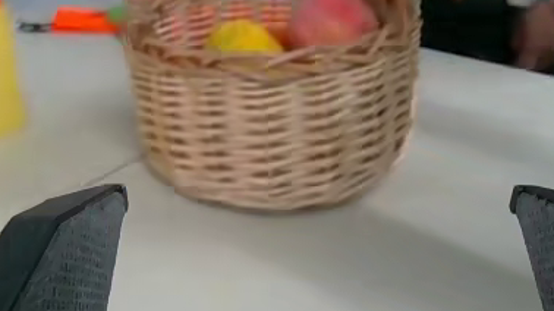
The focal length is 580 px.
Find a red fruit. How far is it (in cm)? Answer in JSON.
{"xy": [331, 15], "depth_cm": 38.7}
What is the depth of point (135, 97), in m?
0.363
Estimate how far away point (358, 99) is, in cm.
32.6
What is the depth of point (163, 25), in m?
0.418
